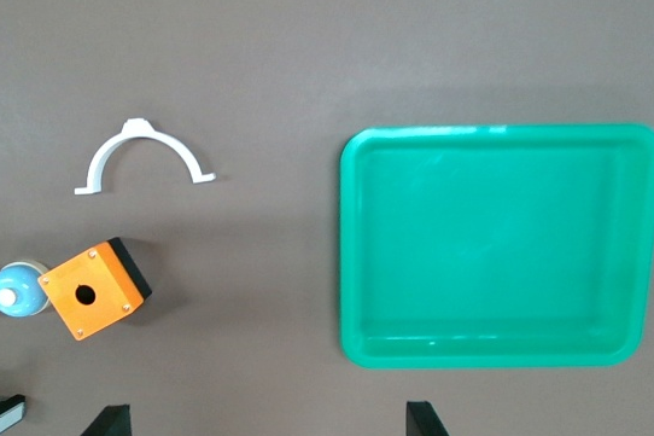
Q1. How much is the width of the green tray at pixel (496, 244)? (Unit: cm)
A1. Around 33.7 centimeters

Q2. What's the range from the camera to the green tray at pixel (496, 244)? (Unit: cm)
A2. Around 52.2 centimeters

